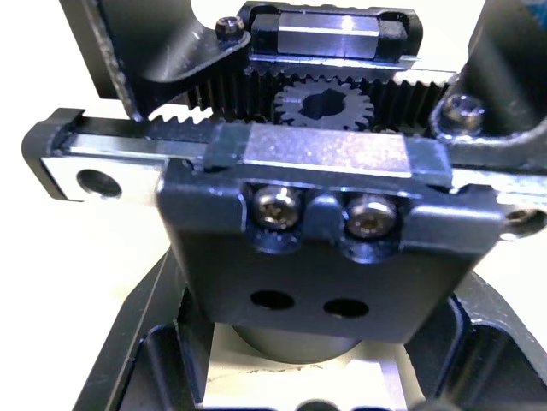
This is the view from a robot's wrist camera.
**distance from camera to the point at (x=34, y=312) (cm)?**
The depth is 9.4 cm.

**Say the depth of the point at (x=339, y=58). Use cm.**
Around 6.6 cm.

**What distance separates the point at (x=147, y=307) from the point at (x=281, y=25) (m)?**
The distance is about 0.063 m.

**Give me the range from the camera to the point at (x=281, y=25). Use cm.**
It's 6.3 cm away.

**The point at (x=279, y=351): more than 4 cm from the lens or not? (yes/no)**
Yes

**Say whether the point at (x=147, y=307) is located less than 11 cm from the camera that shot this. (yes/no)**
Yes

